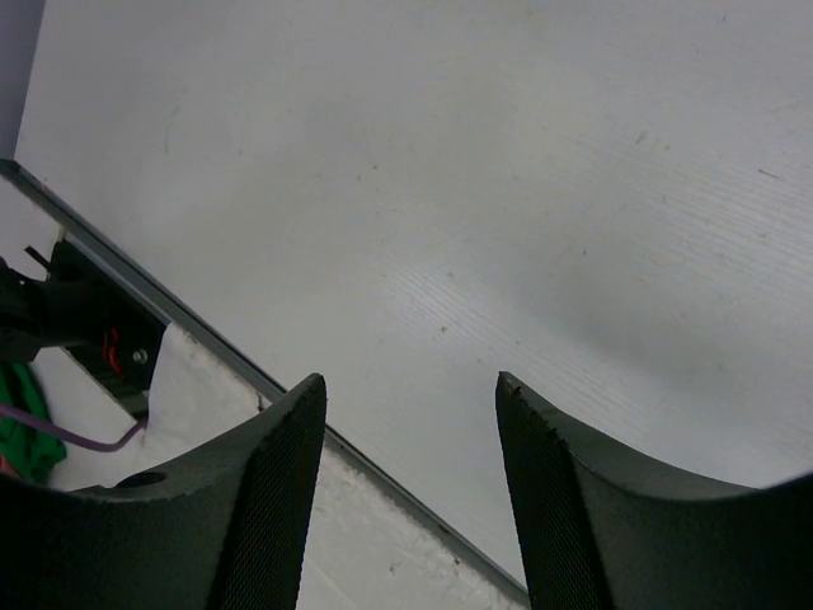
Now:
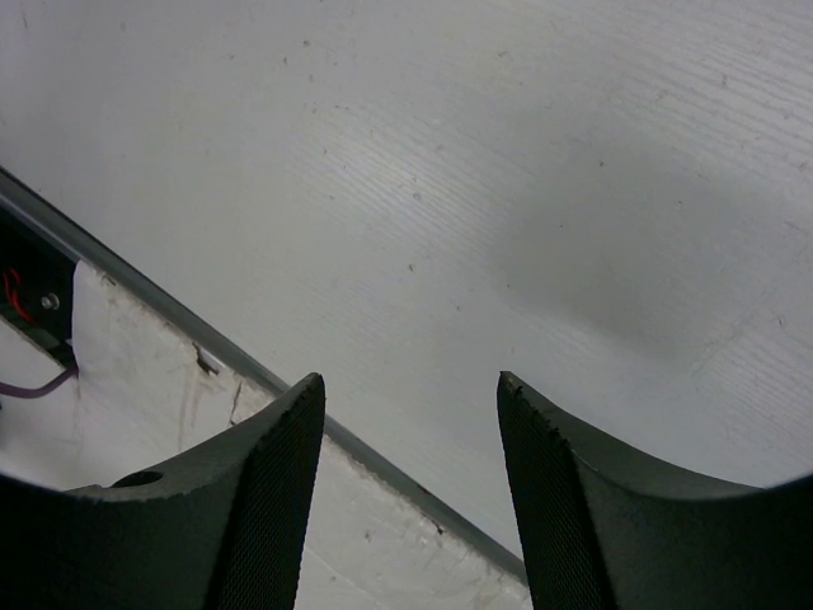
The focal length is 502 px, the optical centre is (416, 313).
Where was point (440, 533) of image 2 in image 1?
[456, 563]
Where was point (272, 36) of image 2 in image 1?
[350, 161]
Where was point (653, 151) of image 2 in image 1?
[620, 244]
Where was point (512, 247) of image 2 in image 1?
[520, 312]
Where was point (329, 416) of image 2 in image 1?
[363, 453]
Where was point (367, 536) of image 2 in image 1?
[392, 569]
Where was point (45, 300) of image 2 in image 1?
[136, 355]
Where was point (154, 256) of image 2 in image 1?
[234, 320]
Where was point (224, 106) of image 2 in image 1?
[308, 208]
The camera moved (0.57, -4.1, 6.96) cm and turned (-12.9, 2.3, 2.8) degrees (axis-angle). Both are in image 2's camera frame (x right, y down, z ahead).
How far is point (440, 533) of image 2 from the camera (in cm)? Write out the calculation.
Match in image 1: (456, 563)
Lens distortion: small
Corrected for the turn = (456, 563) rotated by (12.9, -2.3, -2.8) degrees = (442, 432)
Shift in y = 432 − 533 = -101 px
Pixels from centre = 432 − 313 = 119 px
Depth = (focal length × move down − pixels from centre × move ahead) ÷ shift = (502 × (-4.1) − 119 × 6.96) ÷ (-101) = (-2058.2 − 828.24) ÷ (-101) = -2886.44 ÷ (-101) = 28.6 cm
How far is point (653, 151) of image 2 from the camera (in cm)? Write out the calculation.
Match in image 1: (620, 244)
Lens distortion: small
Corrected for the turn = (620, 244) rotated by (12.9, -2.3, -2.8) degrees = (602, 115)
Shift in x = 602 − 653 = -51 px
Pixels from centre = 602 − 416 = 186 px
Depth = (focal length × move right − pixels from centre × move ahead) ÷ shift = (502 × 0.57 − 186 × 6.96) ÷ (-51) = (286.14 − 1294.56) ÷ (-51) = -1008.42 ÷ (-51) = 19.8 cm
